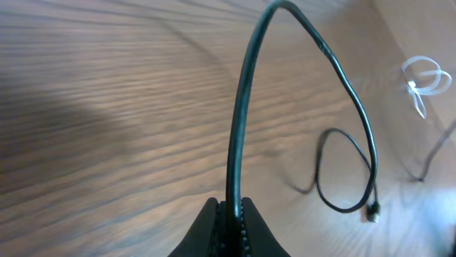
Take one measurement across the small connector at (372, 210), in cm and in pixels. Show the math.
Real span ≈ 3.0 cm
Endpoints: (371, 221), (374, 202)
Apparent span = √((374 − 371)² + (221 − 202)²) = 19 px
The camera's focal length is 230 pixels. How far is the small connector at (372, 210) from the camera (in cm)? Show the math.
Depth = focal length × real span / apparent span = 230 × 3.0 / 19 = 36.3 cm
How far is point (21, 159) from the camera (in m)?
0.154
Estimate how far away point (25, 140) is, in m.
0.159
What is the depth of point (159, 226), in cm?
18.9
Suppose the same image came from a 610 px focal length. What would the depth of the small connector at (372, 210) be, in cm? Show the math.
Depth = focal length × real span / apparent span = 610 × 3.0 / 19 = 96.3 cm
